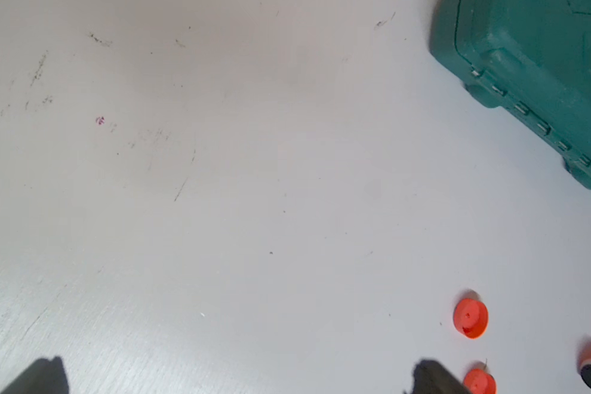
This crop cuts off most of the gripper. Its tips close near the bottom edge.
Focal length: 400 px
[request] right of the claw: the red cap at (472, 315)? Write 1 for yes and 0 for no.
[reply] 1
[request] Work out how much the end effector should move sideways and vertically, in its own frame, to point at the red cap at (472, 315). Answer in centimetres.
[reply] right 17.8cm / down 15.1cm
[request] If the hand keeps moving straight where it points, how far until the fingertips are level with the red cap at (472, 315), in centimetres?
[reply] 15.7cm
